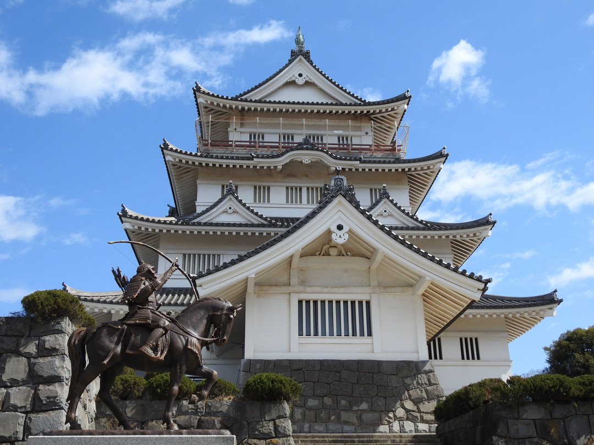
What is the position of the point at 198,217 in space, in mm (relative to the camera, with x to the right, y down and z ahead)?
(-3698, -175, 21750)

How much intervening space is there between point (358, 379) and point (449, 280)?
337 cm

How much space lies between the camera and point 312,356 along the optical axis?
14.7 metres

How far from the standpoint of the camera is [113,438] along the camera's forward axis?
24.5 ft

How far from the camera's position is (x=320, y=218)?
14594 mm

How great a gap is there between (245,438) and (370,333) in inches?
201

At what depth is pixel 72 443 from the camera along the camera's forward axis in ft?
24.1

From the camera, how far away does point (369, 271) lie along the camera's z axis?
15.5 m

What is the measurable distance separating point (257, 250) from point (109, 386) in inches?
249

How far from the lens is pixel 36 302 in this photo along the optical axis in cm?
1052

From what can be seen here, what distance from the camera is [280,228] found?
21.1 m

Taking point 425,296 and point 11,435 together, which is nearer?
point 11,435

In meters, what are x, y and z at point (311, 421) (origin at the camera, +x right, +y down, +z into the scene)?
(0.34, 4.80, 14.02)

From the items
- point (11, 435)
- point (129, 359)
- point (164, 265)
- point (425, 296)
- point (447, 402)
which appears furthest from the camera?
point (164, 265)

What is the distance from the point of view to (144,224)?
21031mm

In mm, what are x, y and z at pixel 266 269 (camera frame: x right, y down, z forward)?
(-773, 1177, 14703)

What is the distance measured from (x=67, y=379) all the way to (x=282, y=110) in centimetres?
1788

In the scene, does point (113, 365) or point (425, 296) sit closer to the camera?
point (113, 365)

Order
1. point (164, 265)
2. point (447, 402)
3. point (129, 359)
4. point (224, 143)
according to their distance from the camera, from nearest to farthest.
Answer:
point (129, 359)
point (447, 402)
point (164, 265)
point (224, 143)

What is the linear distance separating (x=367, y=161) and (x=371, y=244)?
1047 centimetres

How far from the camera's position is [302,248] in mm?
14672

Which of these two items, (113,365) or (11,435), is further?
(11,435)

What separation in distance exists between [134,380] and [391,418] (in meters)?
6.38
